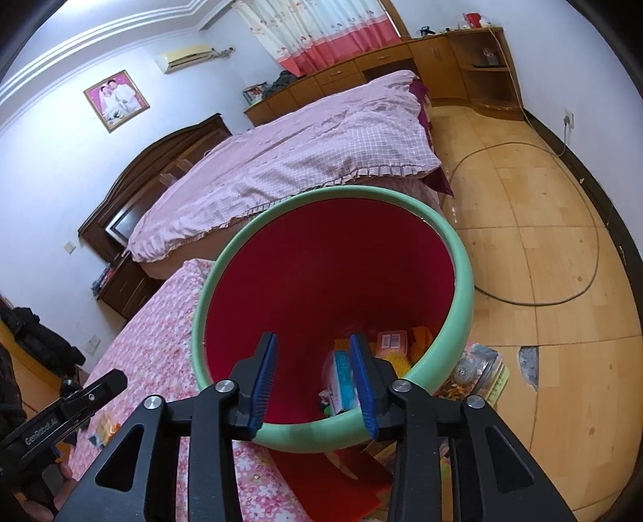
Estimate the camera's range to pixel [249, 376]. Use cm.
8.6 cm.
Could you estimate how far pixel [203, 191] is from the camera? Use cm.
130.1 cm.
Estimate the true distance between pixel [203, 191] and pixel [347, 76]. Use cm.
213.8 cm.
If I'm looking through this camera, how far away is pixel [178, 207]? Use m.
1.404 m.
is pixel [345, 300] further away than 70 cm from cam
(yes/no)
No.
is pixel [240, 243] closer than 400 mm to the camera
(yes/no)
Yes.
